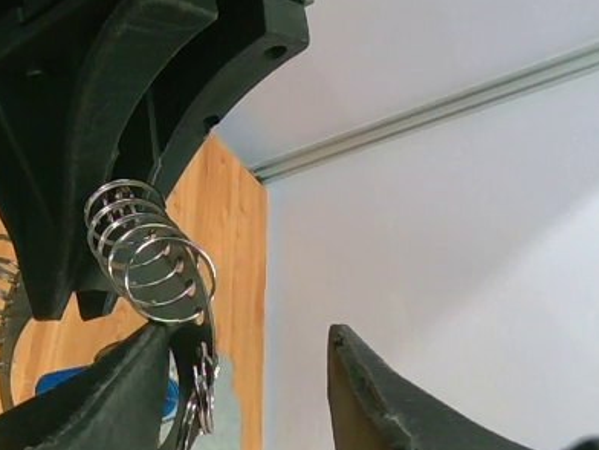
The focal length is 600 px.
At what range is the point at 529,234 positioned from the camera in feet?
2.92

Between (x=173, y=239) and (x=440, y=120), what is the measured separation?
978 millimetres

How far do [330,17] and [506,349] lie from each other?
54.7cm

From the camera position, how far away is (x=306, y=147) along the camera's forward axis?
3.766 ft

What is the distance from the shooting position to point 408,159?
106.4cm

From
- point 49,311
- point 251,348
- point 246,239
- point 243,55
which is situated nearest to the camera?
point 243,55

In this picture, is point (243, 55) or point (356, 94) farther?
point (356, 94)

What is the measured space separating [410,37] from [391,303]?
41.5cm

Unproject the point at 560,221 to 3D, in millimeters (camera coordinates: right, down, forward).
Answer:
(378, -4, 882)

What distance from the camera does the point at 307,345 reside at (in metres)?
0.96

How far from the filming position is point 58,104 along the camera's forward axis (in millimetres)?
170

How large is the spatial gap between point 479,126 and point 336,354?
97.5 centimetres

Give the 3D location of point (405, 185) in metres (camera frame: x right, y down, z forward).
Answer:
(0.181, -0.065, 1.036)

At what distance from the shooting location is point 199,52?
169mm

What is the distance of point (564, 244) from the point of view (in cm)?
86.0

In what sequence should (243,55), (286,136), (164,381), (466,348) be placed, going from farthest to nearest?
(286,136) > (466,348) > (243,55) > (164,381)

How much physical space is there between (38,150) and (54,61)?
0.03 metres

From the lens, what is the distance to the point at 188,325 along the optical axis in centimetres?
14.2

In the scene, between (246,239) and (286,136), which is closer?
(246,239)

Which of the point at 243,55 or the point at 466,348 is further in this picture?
the point at 466,348

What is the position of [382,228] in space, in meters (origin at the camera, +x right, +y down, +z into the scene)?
(0.139, 0.008, 1.012)

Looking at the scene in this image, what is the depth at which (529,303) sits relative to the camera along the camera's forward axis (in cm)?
83.7

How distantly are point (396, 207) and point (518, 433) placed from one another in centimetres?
41.5
